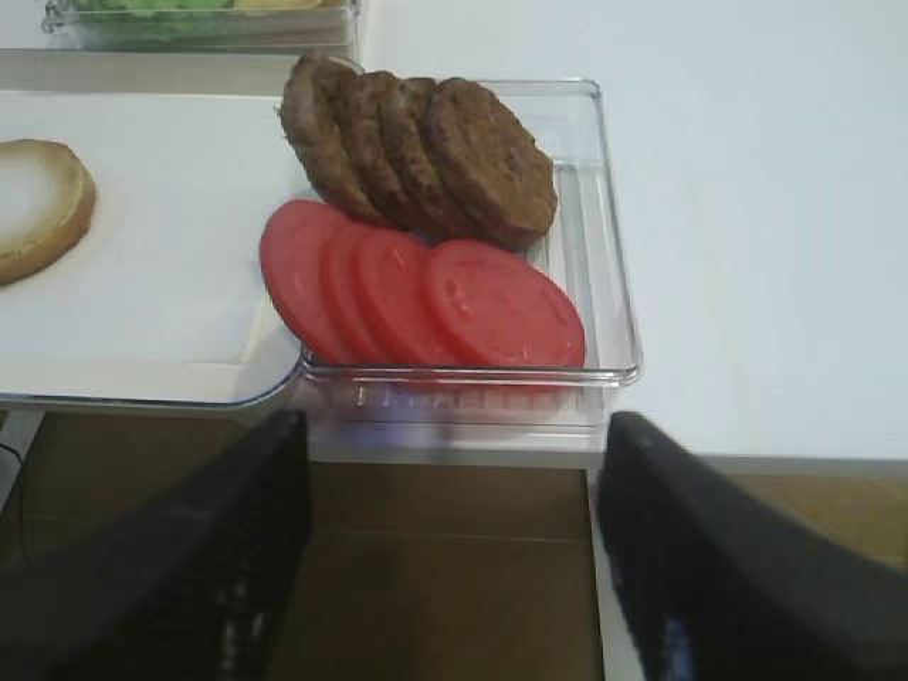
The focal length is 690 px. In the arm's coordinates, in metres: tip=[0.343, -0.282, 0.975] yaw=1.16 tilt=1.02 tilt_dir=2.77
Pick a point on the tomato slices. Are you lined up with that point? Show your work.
Tomato slices: pixel (433, 298)
Going straight down, the gripper lands at: (476, 655)
Error right in the image: about -0.015 m
Error up in the image: about 0.127 m
Image right, in the arm's axes = (cos(yaw), sin(yaw)) = (cos(1.16), sin(1.16)) = (0.399, 0.917)
Image up, in the arm's axes = (-sin(yaw), cos(yaw)) = (-0.917, 0.399)
Move = error right * image right + error up * image up = -0.015 * (0.399, 0.917) + 0.127 * (-0.917, 0.399) = (-0.122, 0.037) m
New position = tip + move = (0.343, -0.282) + (-0.122, 0.037) = (0.221, -0.245) m
Length of the move = sqrt((-0.122)^2 + 0.037^2) = 0.127 m
Lined up (within 0.02 m)? 0.127 >= 0.02, so no
